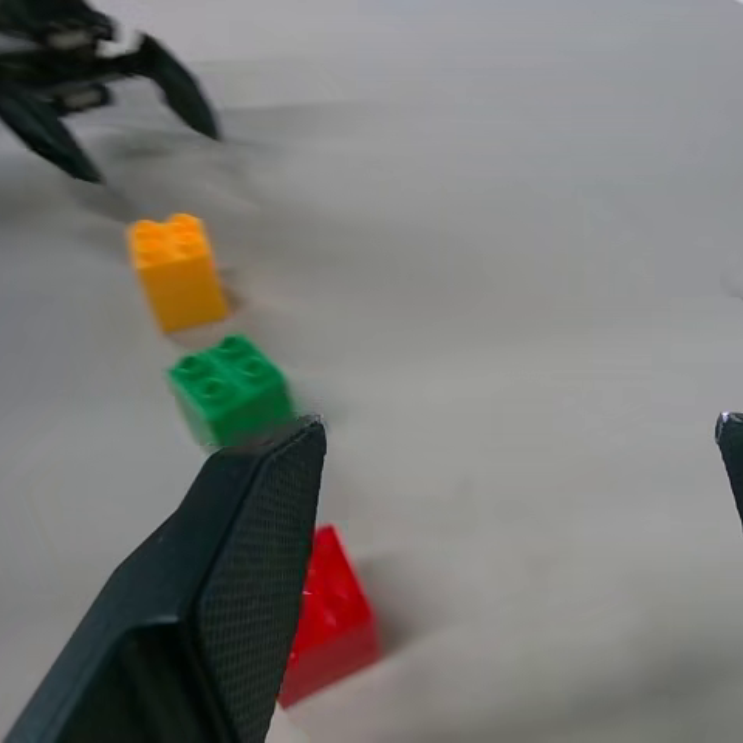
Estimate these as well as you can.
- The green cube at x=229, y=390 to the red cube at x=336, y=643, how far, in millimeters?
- ~94 millimeters
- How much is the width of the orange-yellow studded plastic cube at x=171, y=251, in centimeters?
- ~3.0 centimeters
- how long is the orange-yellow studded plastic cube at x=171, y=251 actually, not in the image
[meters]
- ~0.046 meters
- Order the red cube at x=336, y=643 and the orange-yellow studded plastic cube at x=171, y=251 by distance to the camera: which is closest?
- the red cube
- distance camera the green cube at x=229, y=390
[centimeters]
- ~20.7 centimeters
